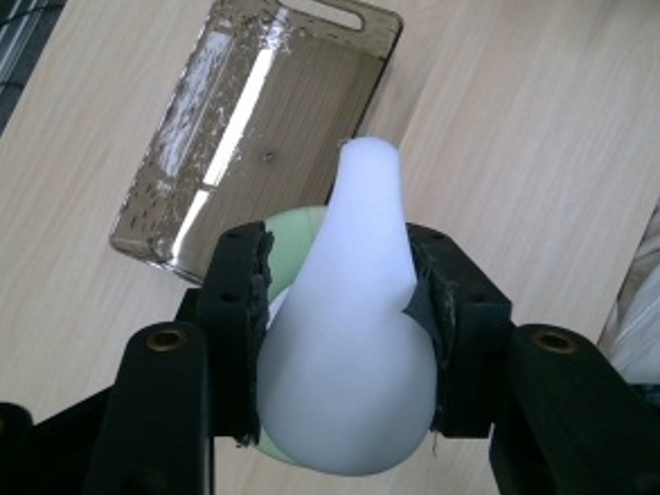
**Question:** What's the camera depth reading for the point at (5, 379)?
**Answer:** 45.7 cm.

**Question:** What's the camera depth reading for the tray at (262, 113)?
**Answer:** 46.3 cm.

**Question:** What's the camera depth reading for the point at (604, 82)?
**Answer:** 45.5 cm.

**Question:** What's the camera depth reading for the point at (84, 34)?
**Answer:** 48.0 cm.

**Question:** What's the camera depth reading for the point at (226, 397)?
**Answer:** 8.1 cm.

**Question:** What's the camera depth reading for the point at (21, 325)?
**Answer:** 46.1 cm.

